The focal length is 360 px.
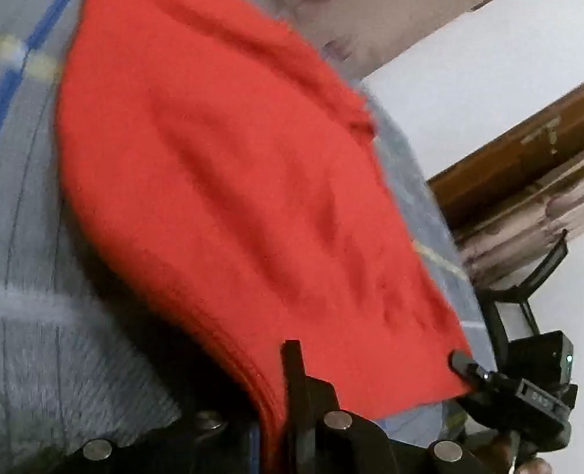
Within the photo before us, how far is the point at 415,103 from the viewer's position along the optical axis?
0.791m

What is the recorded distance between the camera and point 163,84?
0.171 meters

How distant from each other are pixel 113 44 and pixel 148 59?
2.3cm

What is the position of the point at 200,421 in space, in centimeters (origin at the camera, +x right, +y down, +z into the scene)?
(-2.2, 4.4, 7.5)

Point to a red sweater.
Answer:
(223, 186)

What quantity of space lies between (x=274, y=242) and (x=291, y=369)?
3.03 inches

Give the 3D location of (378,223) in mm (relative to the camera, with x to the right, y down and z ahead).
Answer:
(80, -13, 327)

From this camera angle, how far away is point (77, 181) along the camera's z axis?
0.361 feet

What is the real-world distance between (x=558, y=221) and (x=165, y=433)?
1.542m

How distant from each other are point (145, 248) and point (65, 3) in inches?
6.83

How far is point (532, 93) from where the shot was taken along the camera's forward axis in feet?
2.594

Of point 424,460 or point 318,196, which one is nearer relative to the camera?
point 424,460

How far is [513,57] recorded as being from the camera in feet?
2.222

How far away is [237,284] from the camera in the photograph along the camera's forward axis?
0.475ft

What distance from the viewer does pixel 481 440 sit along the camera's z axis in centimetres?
28.3

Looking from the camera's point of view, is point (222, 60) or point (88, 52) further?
point (222, 60)

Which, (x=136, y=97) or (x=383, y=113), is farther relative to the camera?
(x=383, y=113)

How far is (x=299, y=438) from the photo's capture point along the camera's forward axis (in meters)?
0.074
